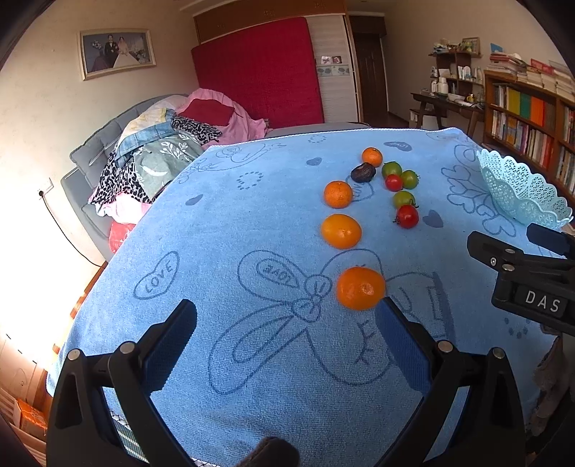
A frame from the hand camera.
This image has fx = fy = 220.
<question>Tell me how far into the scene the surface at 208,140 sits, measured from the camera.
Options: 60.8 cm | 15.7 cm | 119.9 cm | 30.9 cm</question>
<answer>119.9 cm</answer>
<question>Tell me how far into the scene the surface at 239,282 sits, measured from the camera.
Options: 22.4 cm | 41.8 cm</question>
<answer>22.4 cm</answer>
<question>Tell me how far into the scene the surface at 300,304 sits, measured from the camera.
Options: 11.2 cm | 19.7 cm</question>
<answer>19.7 cm</answer>
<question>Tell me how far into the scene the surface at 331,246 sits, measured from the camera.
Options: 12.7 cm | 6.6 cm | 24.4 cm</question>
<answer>24.4 cm</answer>
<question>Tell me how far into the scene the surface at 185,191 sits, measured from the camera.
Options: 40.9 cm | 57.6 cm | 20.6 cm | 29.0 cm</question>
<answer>40.9 cm</answer>
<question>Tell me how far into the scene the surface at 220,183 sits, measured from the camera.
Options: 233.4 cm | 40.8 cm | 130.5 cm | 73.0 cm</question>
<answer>40.8 cm</answer>
